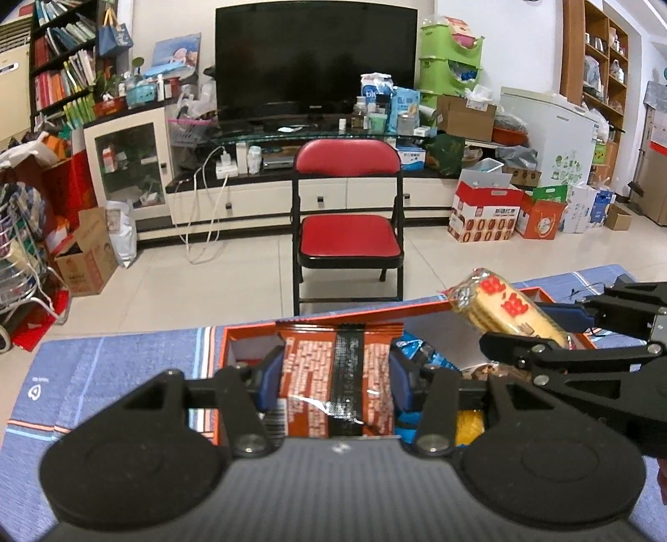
Which is nearer to us in this shot, point (264, 190) or the red folding chair near (348, 217)?
Answer:
The red folding chair near (348, 217)
How far is the cracker packet near (505, 311) from where the picture was taken, in mm? Roughly is fine.
Answer:
170 mm
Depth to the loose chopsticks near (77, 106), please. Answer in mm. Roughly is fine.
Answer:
Can't see any loose chopsticks
distance camera the orange box near (252, 332)
Answer in mm. Roughly is fine.
Answer:
209 mm
How far away does the blue striped cloth near (104, 375) sit from the point where this was shot, in mm? Roughly is fine.
Answer:
263 mm
